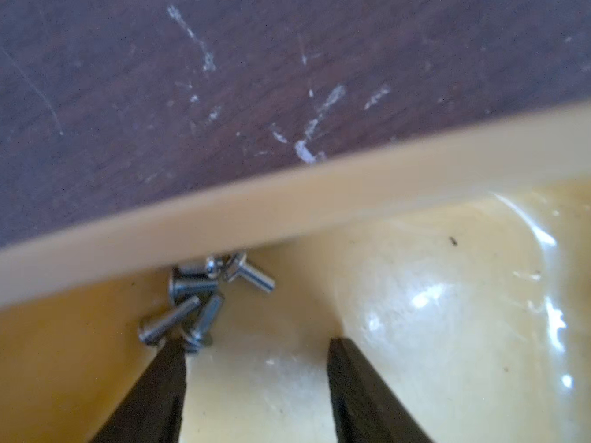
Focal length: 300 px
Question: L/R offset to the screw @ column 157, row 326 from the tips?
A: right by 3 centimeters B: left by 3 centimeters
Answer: B: left by 3 centimeters

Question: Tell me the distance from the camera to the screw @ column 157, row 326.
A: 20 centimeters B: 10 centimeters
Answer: B: 10 centimeters

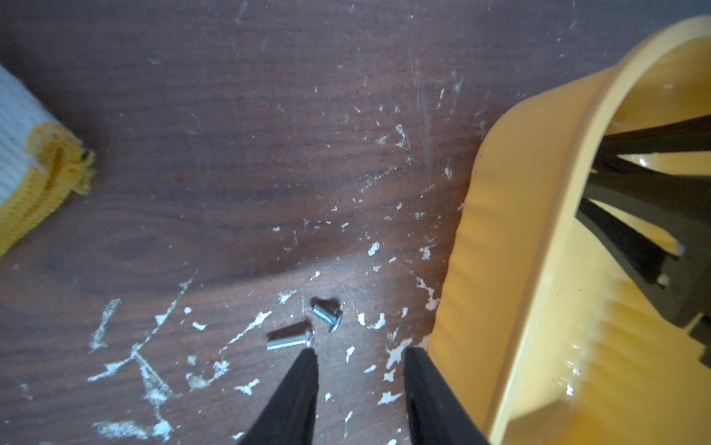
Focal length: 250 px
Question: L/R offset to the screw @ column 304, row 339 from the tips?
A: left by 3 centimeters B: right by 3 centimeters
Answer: A: left by 3 centimeters

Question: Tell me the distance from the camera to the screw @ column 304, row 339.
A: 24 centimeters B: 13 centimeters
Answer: B: 13 centimeters

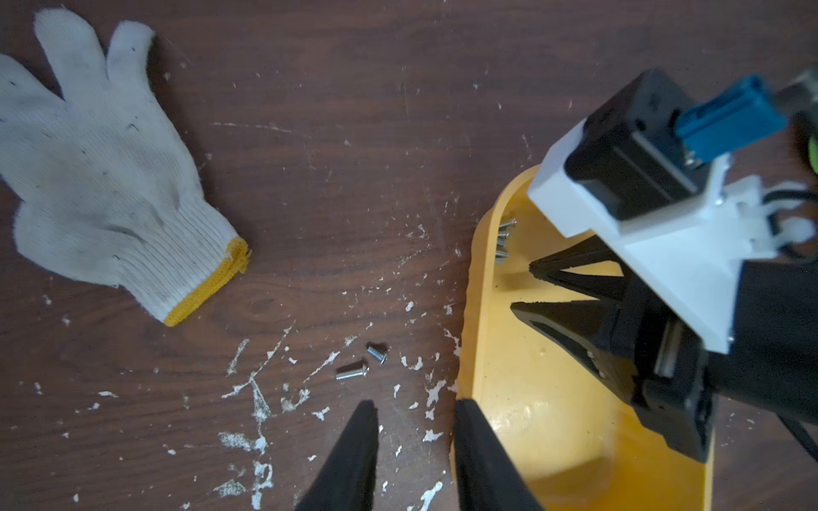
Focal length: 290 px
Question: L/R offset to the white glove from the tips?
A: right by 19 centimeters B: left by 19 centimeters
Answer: B: left by 19 centimeters

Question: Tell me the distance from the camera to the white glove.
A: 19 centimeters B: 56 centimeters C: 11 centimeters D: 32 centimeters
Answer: A: 19 centimeters

